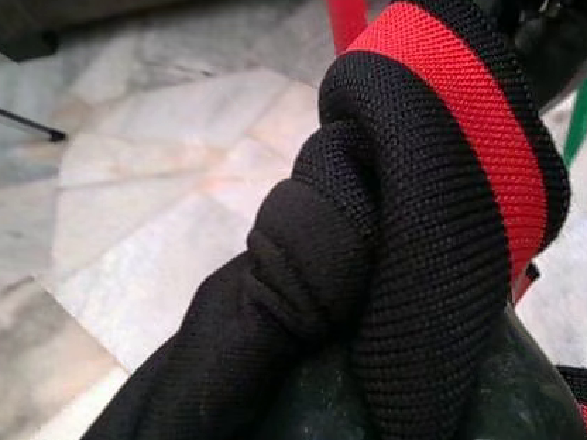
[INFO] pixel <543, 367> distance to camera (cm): 6
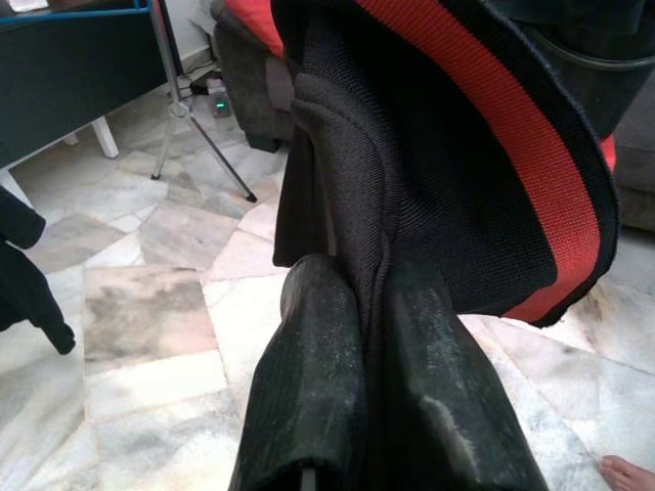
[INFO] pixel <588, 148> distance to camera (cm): 8
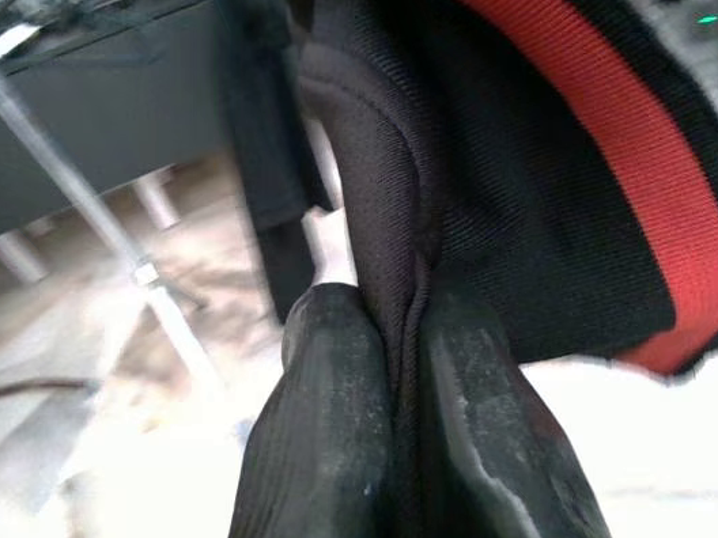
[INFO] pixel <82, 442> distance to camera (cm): 100
